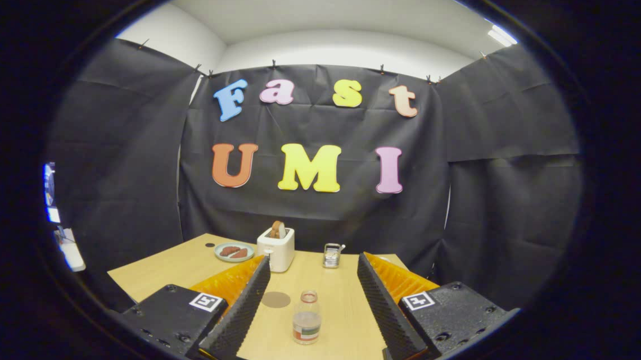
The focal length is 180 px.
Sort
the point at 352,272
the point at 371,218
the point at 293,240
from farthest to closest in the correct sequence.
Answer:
1. the point at 371,218
2. the point at 293,240
3. the point at 352,272

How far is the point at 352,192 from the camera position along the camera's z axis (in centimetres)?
102.7

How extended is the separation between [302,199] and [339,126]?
0.555 meters

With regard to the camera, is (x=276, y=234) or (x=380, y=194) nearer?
(x=276, y=234)

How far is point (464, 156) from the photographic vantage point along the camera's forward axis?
0.860 metres

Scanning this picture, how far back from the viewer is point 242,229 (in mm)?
1038

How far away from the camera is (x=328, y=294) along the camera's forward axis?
1.697 ft

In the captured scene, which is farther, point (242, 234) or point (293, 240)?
point (242, 234)

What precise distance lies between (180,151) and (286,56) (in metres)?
1.247

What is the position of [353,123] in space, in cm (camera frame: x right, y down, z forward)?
(20.8, -40.6, 110.0)

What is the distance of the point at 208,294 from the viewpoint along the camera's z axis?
0.231 feet

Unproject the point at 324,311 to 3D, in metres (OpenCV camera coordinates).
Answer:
(0.018, 0.458, 0.423)

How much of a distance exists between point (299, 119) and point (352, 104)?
1.212 feet

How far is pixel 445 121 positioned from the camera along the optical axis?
3.358 feet

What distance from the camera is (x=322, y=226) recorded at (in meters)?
1.010

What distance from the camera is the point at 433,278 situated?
91.3 centimetres

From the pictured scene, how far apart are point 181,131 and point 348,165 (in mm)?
1295

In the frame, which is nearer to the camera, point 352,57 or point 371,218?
point 371,218

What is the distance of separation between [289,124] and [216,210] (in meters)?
0.804

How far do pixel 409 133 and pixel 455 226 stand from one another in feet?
2.374

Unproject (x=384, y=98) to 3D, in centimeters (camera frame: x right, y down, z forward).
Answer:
(44.4, -64.4, 109.7)

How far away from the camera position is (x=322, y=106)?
43.83 inches

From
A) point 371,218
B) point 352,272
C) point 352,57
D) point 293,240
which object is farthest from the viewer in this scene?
point 352,57
